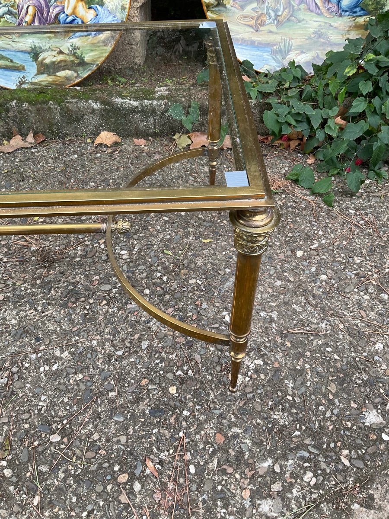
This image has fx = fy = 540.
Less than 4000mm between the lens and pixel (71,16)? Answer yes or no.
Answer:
yes
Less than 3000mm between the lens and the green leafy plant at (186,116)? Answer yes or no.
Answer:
yes
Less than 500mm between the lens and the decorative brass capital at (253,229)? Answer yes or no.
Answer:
no
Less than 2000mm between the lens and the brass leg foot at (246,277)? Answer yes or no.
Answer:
yes
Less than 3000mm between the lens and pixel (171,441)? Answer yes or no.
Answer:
yes
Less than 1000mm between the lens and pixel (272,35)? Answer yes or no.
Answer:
no
